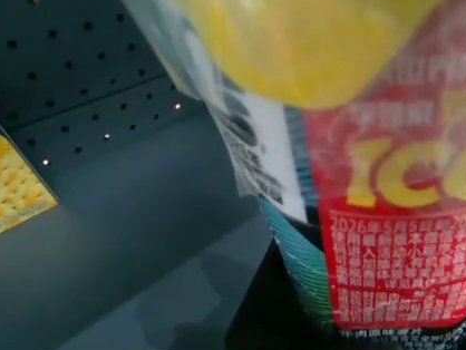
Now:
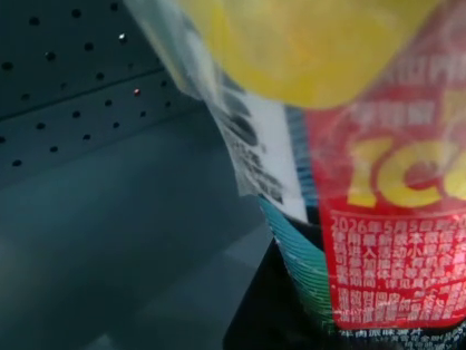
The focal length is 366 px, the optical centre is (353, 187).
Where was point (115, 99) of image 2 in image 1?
[128, 103]
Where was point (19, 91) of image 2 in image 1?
[45, 98]
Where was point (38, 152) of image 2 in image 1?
[64, 153]
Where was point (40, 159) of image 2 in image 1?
[67, 160]
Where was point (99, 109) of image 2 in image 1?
[116, 112]
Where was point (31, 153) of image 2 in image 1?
[59, 154]
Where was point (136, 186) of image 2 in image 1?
[152, 180]
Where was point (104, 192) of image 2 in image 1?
[123, 186]
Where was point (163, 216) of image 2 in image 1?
[176, 205]
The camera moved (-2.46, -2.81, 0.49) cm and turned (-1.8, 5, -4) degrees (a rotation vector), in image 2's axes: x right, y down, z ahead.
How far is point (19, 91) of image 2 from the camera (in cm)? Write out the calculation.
Match in image 1: (45, 98)
Lens distortion: too large to triangulate
Estimated depth ≈ 25.1 cm
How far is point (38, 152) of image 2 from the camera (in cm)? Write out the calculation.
Match in image 1: (64, 153)
Lens distortion: too large to triangulate
Estimated depth ≈ 27.4 cm
